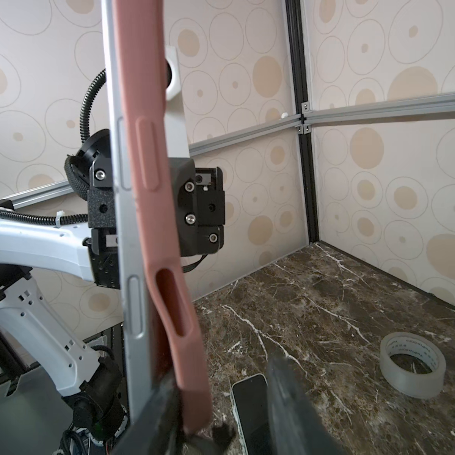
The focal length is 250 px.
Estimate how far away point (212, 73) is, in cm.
71.1
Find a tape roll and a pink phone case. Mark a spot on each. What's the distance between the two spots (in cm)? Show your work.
Tape roll: at (420, 386), depth ≈ 43.1 cm
Pink phone case: at (139, 14), depth ≈ 6.8 cm
Gap across the image ≈ 46.8 cm
Depth gap = 43.1 - 6.8 = 36.3 cm
Total distance = √(gap across the image² + depth gap²) = √(46.8² + 36.3²) = 59.2 cm
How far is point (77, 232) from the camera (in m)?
0.288
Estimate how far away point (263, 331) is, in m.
0.642
